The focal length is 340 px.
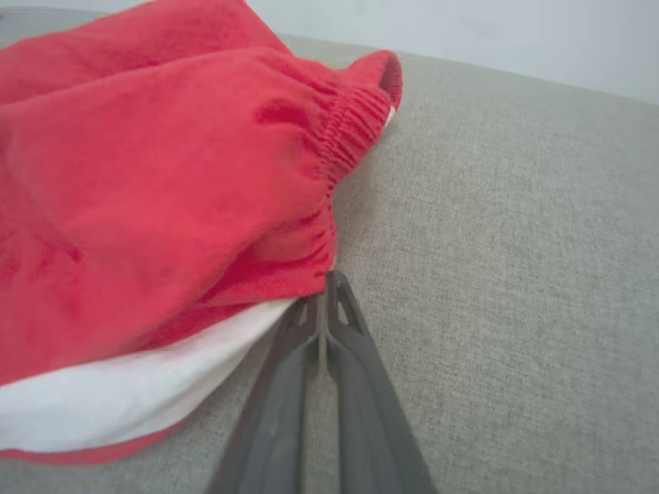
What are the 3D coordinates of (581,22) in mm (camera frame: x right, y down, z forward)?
(313, -279, 414)

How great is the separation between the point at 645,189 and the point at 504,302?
13.8cm

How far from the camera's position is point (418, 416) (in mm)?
109

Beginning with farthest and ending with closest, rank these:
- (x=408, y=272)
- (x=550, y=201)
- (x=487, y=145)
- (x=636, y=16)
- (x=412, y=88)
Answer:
(x=636, y=16), (x=412, y=88), (x=487, y=145), (x=550, y=201), (x=408, y=272)

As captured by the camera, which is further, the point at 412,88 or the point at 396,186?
the point at 412,88

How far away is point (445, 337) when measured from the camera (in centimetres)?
12.6

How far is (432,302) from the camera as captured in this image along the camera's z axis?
0.135 metres

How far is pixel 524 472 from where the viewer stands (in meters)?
0.098

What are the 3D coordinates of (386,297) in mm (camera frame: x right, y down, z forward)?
(24, 21, 136)

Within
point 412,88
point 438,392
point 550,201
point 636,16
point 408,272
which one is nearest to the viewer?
point 438,392

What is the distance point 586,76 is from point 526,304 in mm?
478

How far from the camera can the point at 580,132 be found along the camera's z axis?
23.2cm

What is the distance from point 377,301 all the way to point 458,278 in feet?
0.125

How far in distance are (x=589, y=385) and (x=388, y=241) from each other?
0.311 ft

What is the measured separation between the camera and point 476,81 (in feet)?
0.925

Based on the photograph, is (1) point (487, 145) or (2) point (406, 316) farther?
(1) point (487, 145)

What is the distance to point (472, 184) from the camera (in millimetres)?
182

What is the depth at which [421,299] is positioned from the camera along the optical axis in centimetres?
13.6

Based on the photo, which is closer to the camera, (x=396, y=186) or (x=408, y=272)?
(x=408, y=272)

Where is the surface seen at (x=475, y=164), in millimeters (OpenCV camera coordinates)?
(85, -47, 194)

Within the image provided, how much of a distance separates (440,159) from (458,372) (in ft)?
0.412

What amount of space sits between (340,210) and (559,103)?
224 millimetres

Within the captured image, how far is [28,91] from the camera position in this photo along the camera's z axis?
14.3cm
